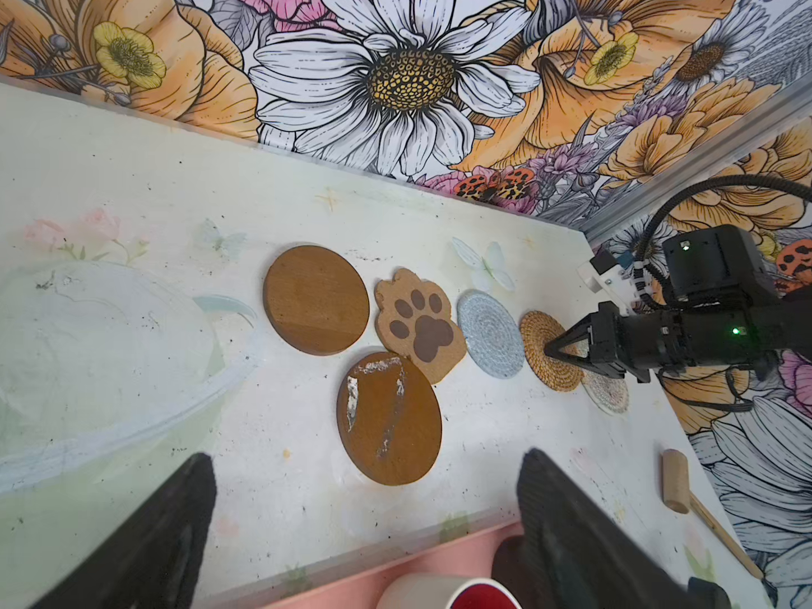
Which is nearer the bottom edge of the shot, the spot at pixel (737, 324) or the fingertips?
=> The fingertips are nearer the bottom of the shot than the spot at pixel (737, 324).
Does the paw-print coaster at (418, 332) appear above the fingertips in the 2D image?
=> Yes.
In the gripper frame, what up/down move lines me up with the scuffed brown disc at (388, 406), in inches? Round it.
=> It's 7 inches down in the gripper's frame.
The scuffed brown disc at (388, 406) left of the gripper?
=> No.
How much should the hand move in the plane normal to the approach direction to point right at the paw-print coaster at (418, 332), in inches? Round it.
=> Move the gripper 2 inches right and 7 inches down.
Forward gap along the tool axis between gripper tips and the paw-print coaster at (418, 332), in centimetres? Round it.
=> Still 28 centimetres.
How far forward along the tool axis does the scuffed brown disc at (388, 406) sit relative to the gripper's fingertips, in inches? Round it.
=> I'd say 8 inches.
